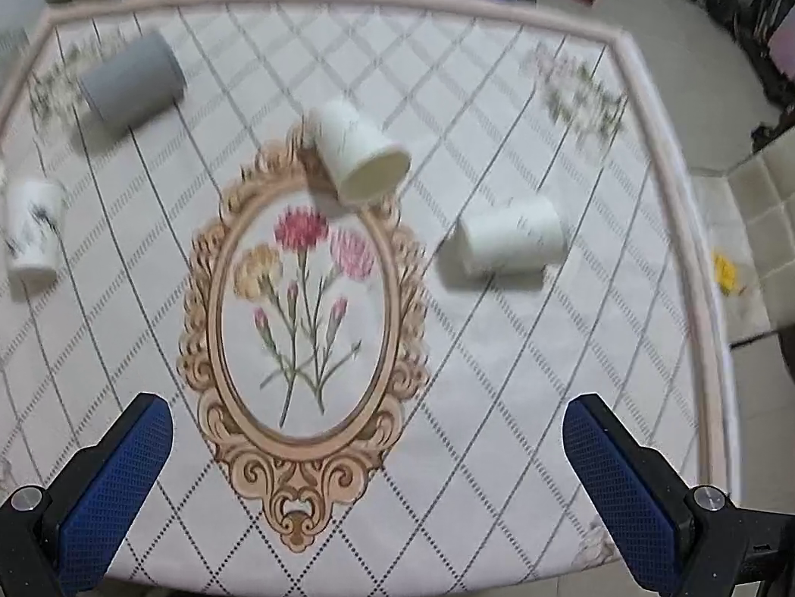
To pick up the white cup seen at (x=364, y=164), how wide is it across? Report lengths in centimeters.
roughly 6.1 cm

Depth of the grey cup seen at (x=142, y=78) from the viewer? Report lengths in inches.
roughly 16.2 in

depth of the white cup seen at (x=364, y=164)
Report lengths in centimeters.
roughly 38.9 cm

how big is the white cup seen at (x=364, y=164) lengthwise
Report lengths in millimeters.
roughly 102 mm

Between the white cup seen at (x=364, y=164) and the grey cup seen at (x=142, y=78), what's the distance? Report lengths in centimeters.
roughly 25.2 cm

